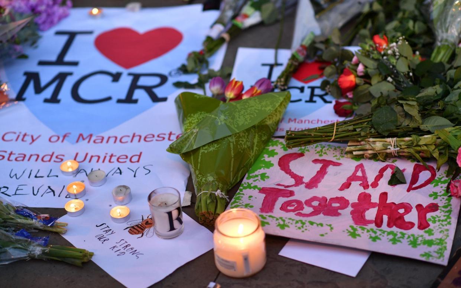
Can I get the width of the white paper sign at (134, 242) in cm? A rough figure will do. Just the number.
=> 17
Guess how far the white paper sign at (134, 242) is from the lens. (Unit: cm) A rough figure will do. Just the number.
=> 129
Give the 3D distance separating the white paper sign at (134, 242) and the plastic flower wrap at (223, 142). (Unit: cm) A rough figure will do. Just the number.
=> 24
